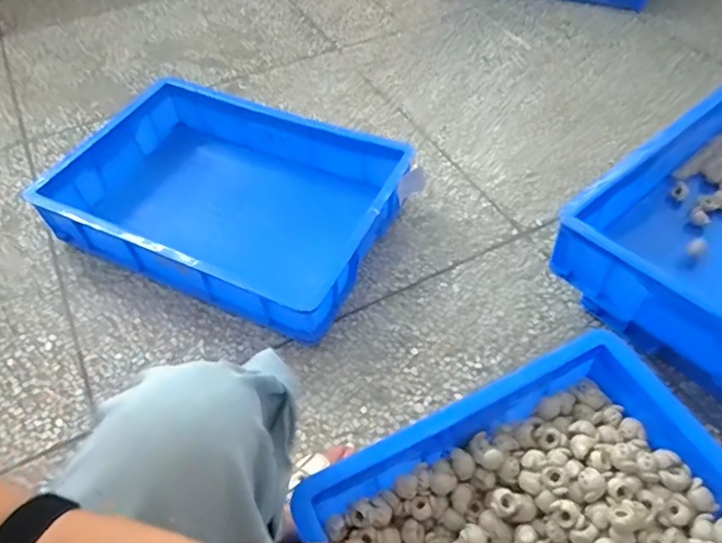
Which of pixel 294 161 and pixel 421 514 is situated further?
pixel 294 161

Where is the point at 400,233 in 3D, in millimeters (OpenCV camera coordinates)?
(76, -73, 1045)

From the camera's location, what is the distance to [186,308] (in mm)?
958

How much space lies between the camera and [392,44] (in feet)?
4.73

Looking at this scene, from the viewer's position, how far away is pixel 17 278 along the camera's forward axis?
3.282ft

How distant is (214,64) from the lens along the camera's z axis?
139.2 cm

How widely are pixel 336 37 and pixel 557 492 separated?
4.215ft

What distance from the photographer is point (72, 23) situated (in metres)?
1.56

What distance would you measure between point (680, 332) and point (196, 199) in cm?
86.8

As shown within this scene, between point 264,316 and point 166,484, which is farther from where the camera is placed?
point 264,316

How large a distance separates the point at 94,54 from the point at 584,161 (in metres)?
1.28

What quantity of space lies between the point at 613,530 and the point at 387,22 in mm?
1366

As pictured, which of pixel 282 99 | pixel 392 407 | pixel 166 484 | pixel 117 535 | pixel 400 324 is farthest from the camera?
pixel 282 99

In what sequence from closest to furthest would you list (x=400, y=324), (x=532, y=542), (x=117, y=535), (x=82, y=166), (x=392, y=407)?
(x=117, y=535) → (x=532, y=542) → (x=392, y=407) → (x=400, y=324) → (x=82, y=166)

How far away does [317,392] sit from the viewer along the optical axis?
2.798 ft

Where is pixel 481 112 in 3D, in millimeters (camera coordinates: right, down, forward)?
(273, -360, 1239)

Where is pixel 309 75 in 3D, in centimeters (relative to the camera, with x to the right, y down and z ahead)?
(-13.0, -49.0, 136.3)

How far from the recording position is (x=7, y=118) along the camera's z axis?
1285mm

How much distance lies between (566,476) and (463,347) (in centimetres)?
32.2

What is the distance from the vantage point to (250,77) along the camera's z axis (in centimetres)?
136.2

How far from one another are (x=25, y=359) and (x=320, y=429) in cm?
50.3

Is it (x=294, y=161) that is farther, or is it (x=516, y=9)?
(x=516, y=9)

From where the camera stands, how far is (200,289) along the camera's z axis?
37.01 inches
